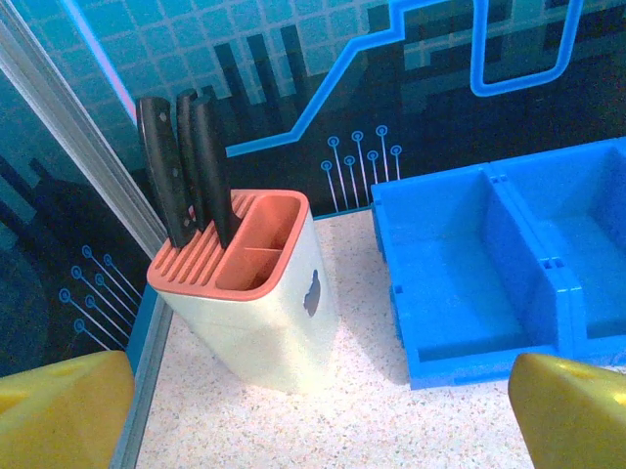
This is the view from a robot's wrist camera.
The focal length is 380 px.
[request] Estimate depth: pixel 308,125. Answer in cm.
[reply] It's roughly 55.9cm from the lens.
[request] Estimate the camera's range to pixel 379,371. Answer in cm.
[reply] Roughly 43.9cm from the viewpoint.
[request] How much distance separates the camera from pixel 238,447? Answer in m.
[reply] Estimated at 0.414m.
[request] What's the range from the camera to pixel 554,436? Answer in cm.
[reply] I'd estimate 7.6cm.
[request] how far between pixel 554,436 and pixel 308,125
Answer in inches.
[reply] About 20.7in.
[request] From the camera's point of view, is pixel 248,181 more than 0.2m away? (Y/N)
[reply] Y
